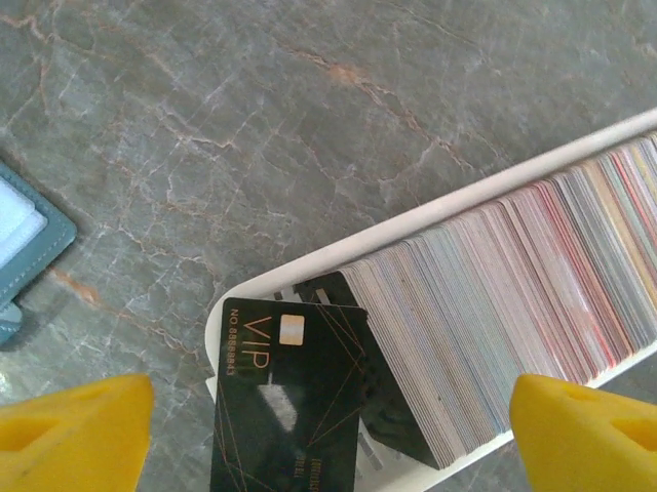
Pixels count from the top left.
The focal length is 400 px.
**Question:** If a detector's box slid from the black card at (282, 380) onto the credit cards at (513, 288) by mistake, did it slide right or left?
**Answer:** Right.

**Question:** If this image loads line by line from the top down, which of the black card at (282, 380) or the credit cards at (513, 288) appears on screen first?
**Answer:** The credit cards.

**Question:** Where, right or left, would the credit cards at (513, 288) be in a top-bottom flipped copy of the picture?
**Answer:** Right.

**Question:** Rotating the picture 90 degrees counterclockwise, which would sit farther left, the black card at (282, 380) or the credit cards at (513, 288)?
**Answer:** The credit cards.

